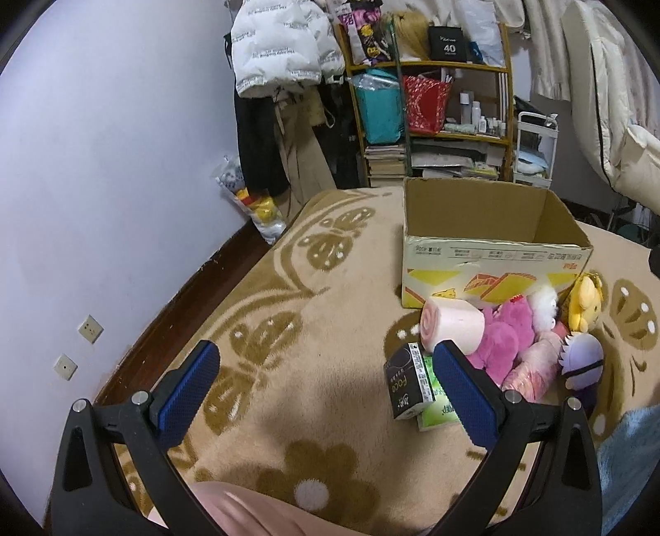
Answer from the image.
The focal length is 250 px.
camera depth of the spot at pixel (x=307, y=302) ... 36 cm
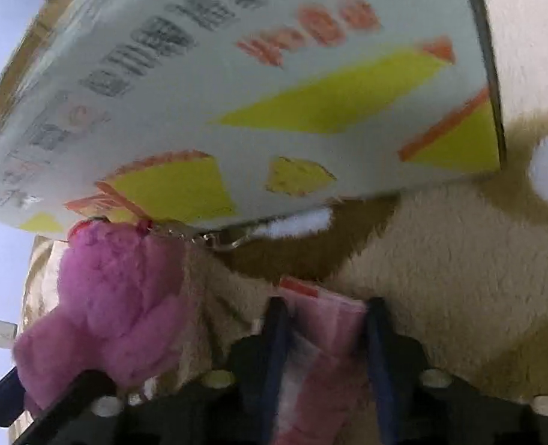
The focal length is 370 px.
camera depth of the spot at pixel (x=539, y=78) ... 10 cm
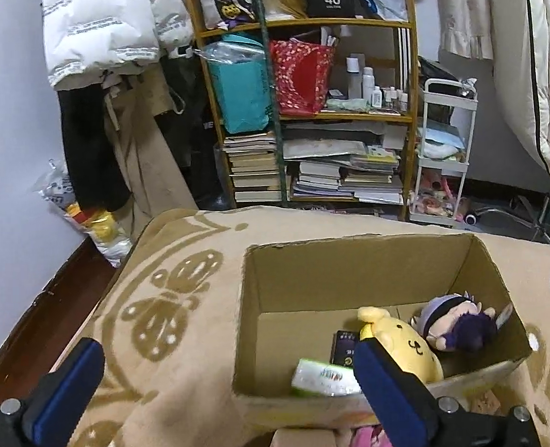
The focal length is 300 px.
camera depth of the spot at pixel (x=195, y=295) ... 39 cm
